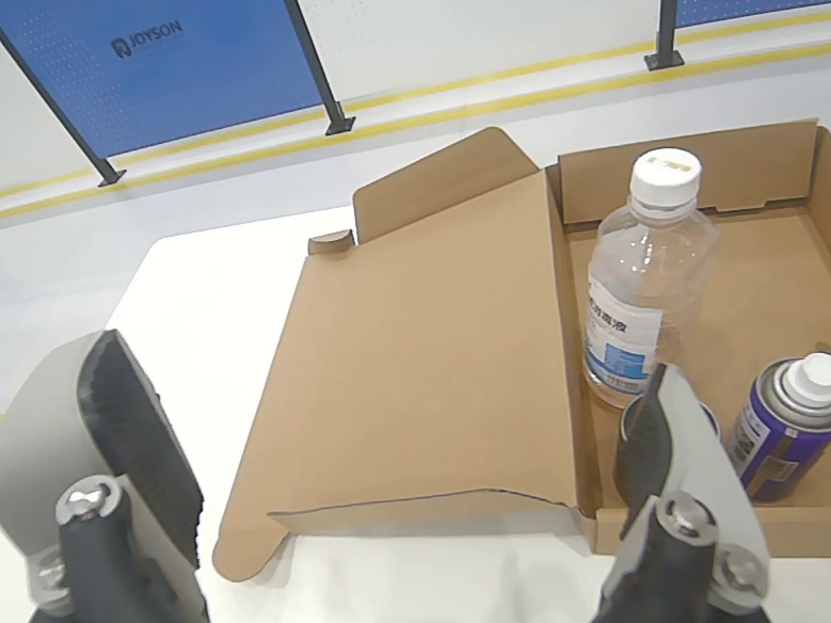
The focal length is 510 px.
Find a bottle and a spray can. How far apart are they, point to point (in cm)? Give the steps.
Bottle: at (654, 251), depth ~ 25.3 cm
Spray can: at (801, 403), depth ~ 23.2 cm
Difference across the image ~ 9.6 cm
Depth difference = 25.3 - 23.2 = 2.1 cm
Total distance = sqrt(difference across the image**2 + depth difference**2) = sqrt(9.6**2 + 2.1**2) = 9.8 cm
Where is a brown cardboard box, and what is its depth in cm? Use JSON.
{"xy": [427, 387], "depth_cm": 37.3}
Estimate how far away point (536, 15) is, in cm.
206.4
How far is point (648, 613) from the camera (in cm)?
7.0
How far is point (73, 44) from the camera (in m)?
2.372
